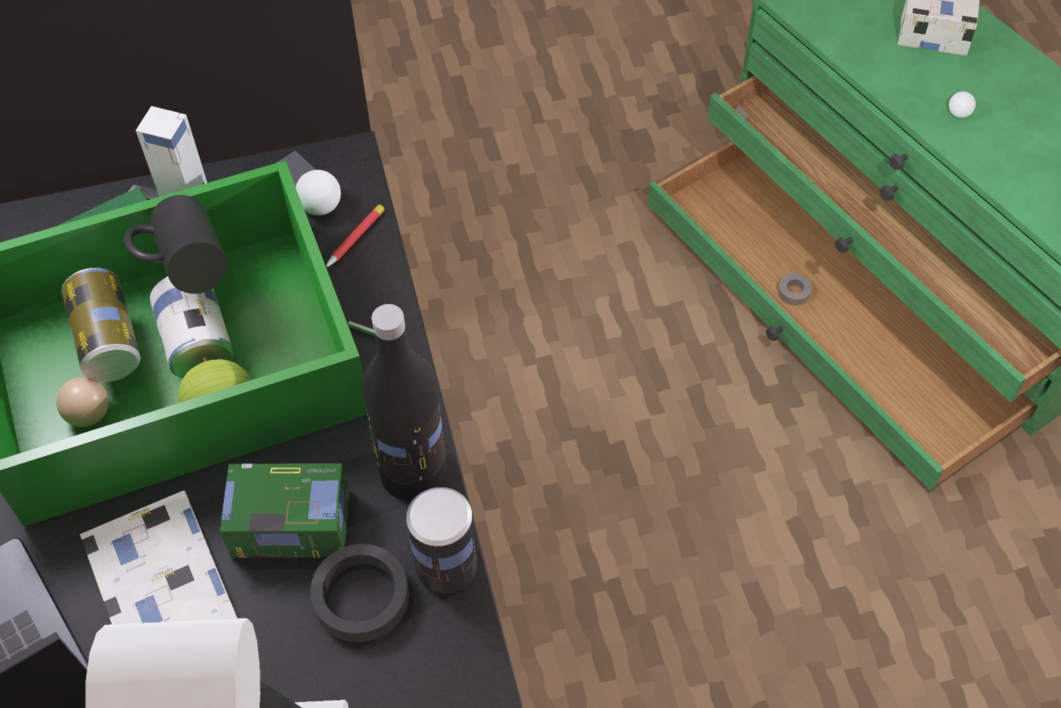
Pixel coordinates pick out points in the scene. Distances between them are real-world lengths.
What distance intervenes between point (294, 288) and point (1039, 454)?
143.2 cm

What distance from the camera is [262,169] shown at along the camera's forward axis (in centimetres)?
167.6

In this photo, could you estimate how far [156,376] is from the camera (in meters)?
1.655

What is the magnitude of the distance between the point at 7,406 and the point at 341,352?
1.338 ft

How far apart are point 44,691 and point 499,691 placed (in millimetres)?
442

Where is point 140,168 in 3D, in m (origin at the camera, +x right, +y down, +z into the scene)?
(-0.578, -0.275, 2.092)

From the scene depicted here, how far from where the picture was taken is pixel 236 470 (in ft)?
4.971

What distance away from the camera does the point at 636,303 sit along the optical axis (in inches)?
105.33

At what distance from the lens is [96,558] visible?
1515 mm

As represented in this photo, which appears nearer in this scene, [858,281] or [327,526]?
[327,526]

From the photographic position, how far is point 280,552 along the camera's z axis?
4.974ft

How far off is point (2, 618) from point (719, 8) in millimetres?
2168

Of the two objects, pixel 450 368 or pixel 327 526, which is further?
pixel 450 368

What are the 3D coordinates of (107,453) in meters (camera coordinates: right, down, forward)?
(-0.450, 0.106, 1.501)

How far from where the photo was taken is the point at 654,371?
259.0 cm

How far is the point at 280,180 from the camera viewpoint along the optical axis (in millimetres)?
1689

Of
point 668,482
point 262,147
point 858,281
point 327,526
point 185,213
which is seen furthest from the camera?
point 858,281

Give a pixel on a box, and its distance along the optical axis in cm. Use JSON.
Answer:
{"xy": [170, 151], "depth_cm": 164.0}
